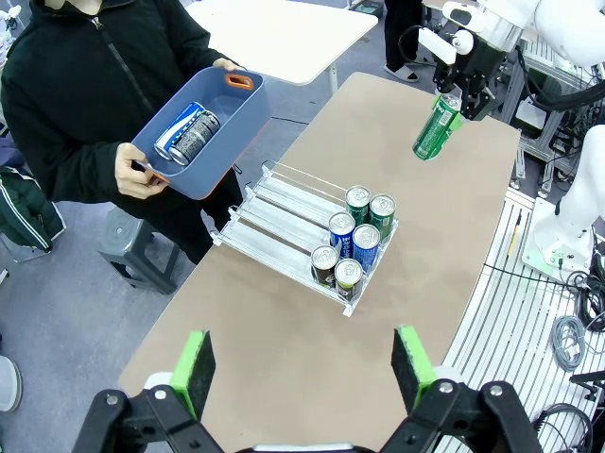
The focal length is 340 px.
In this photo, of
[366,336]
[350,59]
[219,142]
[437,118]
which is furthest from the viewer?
[350,59]

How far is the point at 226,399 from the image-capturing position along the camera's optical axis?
64.2 cm

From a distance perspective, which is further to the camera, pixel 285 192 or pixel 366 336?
pixel 285 192

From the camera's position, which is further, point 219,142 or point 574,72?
point 574,72

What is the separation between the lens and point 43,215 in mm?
1793

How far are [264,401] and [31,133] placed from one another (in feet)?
2.434

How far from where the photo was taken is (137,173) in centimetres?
58.5

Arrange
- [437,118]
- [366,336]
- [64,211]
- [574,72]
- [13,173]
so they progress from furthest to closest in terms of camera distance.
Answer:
[64,211]
[13,173]
[574,72]
[366,336]
[437,118]

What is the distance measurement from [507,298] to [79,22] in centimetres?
120.3

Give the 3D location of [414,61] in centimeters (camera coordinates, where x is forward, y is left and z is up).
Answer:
(242.6, -89.2, 134.9)

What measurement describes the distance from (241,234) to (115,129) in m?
0.392

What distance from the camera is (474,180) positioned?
0.822 meters

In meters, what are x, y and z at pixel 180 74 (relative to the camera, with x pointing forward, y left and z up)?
(0.752, 0.310, 0.386)

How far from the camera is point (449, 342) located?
644 millimetres

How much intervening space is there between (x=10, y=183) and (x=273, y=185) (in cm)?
178.9

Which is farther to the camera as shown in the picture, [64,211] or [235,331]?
[64,211]

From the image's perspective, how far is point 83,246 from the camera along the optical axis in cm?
198.4

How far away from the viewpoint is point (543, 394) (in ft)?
2.124

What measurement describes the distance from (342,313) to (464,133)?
638 millimetres

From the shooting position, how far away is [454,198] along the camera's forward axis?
804mm

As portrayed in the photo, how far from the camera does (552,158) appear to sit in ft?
5.509

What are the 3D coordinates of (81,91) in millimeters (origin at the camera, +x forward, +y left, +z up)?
(549, 454, 281)

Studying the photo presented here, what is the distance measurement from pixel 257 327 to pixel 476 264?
51.7 cm
